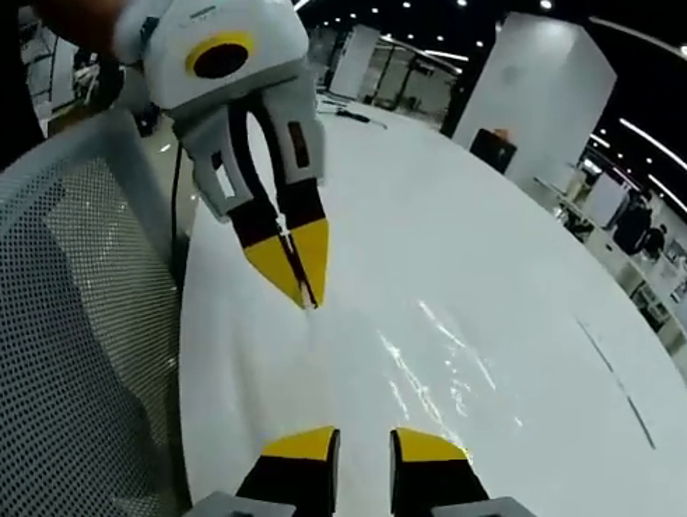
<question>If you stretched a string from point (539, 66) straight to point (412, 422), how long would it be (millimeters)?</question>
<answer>roughly 3229 mm</answer>
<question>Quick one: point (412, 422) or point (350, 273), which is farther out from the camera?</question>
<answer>I think point (350, 273).</answer>
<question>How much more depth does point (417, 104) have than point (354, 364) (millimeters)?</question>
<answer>It's 4924 mm deeper.</answer>
